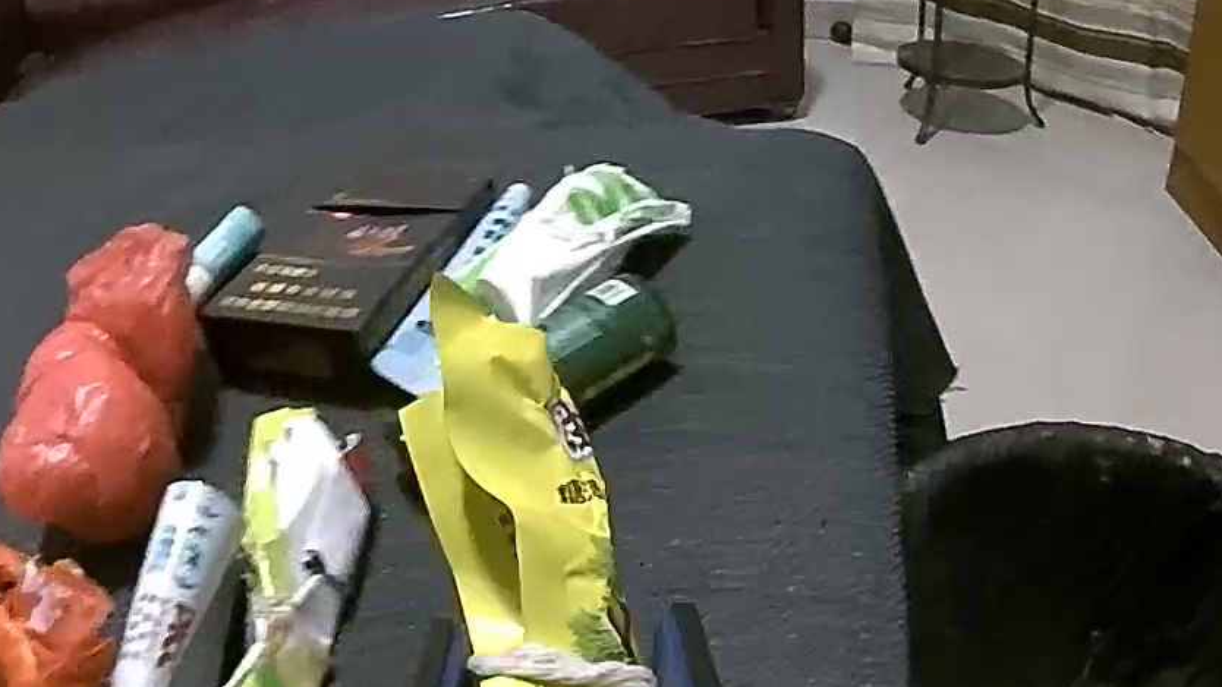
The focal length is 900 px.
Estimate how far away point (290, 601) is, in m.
0.161
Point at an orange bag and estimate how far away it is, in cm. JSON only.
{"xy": [6, 624], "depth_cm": 14.7}
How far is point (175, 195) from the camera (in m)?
0.346
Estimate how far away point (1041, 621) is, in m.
0.362
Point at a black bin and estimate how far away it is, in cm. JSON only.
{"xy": [1208, 551], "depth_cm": 31.1}
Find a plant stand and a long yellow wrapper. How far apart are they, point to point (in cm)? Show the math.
Plant stand: at (970, 66), depth ≈ 158.7 cm
Long yellow wrapper: at (534, 448), depth ≈ 12.9 cm
Difference across the image ≈ 109.9 cm
Depth difference = 158.7 − 12.9 = 145.8 cm
Straight-line distance = √(difference across the image² + depth difference²) = √(109.9² + 145.8²) = 182.6 cm
